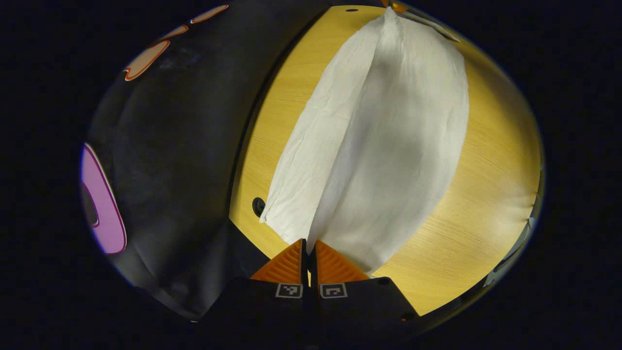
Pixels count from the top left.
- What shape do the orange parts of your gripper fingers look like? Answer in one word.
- Triangular
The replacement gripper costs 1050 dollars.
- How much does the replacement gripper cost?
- The replacement gripper costs 1050 dollars.
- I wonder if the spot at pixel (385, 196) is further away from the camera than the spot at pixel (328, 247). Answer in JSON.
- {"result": true}
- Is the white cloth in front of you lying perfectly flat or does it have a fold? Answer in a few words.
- It has a lengthwise fold
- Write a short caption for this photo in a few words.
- Gripper at a white cloth on a table
